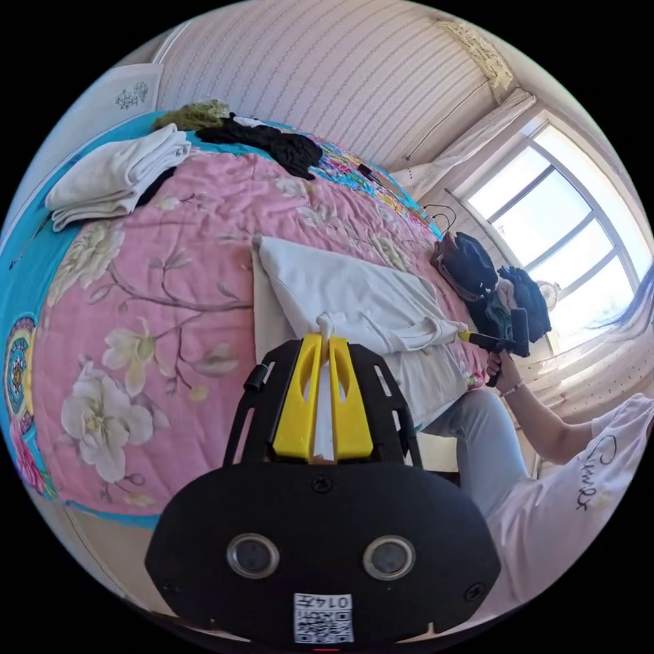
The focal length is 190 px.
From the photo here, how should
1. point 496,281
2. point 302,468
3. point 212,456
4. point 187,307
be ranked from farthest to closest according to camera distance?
point 496,281
point 187,307
point 212,456
point 302,468

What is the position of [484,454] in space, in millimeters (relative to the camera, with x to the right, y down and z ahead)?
(482, 377, 407)

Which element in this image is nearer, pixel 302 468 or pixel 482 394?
pixel 302 468

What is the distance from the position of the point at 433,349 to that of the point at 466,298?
0.61 metres

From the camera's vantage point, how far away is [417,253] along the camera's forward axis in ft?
2.61

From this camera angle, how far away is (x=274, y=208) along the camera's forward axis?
427 millimetres

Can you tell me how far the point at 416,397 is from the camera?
0.38 meters

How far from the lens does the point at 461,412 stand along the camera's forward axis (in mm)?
600

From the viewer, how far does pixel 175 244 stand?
25.2cm

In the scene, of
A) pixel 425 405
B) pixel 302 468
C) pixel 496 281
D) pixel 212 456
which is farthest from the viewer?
pixel 496 281

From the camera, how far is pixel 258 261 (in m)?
0.31

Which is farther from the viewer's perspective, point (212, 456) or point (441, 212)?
point (441, 212)

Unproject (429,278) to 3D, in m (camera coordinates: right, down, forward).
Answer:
(0.423, -0.233, 0.734)

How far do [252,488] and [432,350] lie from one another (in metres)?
0.52

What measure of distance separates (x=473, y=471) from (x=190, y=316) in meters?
0.79

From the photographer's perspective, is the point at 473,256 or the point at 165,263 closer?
the point at 165,263

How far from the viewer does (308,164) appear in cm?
72.3

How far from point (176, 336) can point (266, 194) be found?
45.0 cm

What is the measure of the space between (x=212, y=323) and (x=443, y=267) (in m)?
1.00

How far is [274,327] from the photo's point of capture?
275 millimetres

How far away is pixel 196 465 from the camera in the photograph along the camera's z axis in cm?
16.2

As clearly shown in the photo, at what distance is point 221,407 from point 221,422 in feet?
0.06

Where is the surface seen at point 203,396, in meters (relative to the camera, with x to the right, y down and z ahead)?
(-0.156, 0.078, 0.199)
